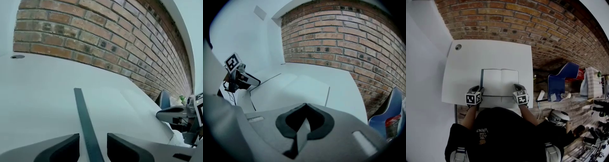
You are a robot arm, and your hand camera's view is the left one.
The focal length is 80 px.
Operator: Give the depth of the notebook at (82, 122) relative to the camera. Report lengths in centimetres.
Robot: About 11.9 cm.
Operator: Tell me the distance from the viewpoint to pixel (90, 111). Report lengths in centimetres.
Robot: About 15.1 cm from the camera.
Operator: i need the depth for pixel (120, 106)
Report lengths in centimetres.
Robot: Close to 21.3 cm.
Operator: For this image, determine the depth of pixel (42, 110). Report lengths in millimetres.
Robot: Around 104 mm.
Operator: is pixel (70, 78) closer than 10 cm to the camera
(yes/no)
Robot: no
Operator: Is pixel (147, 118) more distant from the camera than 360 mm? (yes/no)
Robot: no
